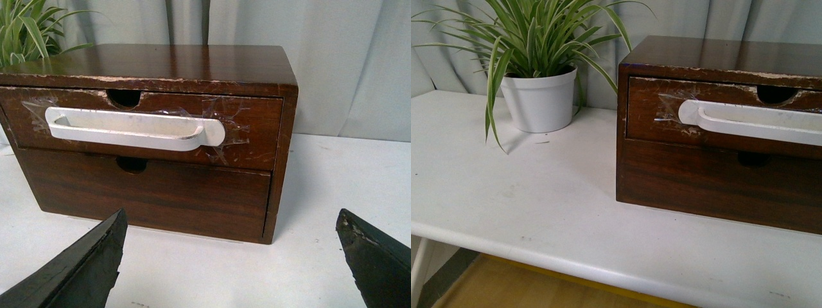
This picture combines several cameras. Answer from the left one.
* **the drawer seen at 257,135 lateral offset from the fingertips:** Right 4.3cm
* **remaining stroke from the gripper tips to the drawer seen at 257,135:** 15.6cm
